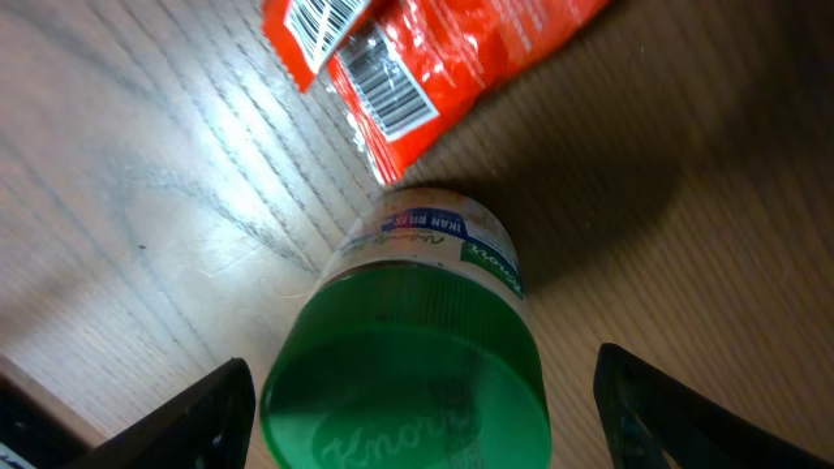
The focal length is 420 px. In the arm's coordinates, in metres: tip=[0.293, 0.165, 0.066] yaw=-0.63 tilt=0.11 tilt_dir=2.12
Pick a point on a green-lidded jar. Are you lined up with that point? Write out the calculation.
Green-lidded jar: pixel (408, 326)
Going straight down, the gripper lands at: (412, 387)
Error right in the picture ~ -0.001 m
Error up in the picture ~ 0.019 m
Picture right, in the arm's axes = (cos(yaw), sin(yaw)) = (cos(-0.63), sin(-0.63)) = (0.808, -0.589)
Picture up, in the arm's axes = (-sin(yaw), cos(yaw)) = (0.589, 0.808)
Move = error right * picture right + error up * picture up = -0.001 * (0.808, -0.589) + 0.019 * (0.589, 0.808) = (0.010, 0.016) m
Goal = tip + move = (0.293, 0.165) + (0.010, 0.016) = (0.303, 0.181) m
Length of the move = sqrt(0.010**2 + 0.016**2) = 0.019 m
Lined up (within 0.02 m)? 0.019 < 0.02, so yes
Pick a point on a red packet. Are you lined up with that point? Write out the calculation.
Red packet: pixel (429, 52)
Going straight down, the gripper lands at: (412, 387)
Error right in the picture ~ 0.000 m
Error up in the picture ~ 0.070 m
Picture right, in the arm's axes = (cos(yaw), sin(yaw)) = (cos(-0.63), sin(-0.63)) = (0.808, -0.589)
Picture up, in the arm's axes = (-sin(yaw), cos(yaw)) = (0.589, 0.808)
Move = error right * picture right + error up * picture up = 0.000 * (0.808, -0.589) + 0.070 * (0.589, 0.808) = (0.041, 0.057) m
Goal = tip + move = (0.293, 0.165) + (0.041, 0.057) = (0.334, 0.222) m
Length of the move = sqrt(0.041**2 + 0.057**2) = 0.070 m
Lined up (within 0.02 m)? 0.070 >= 0.02, so no
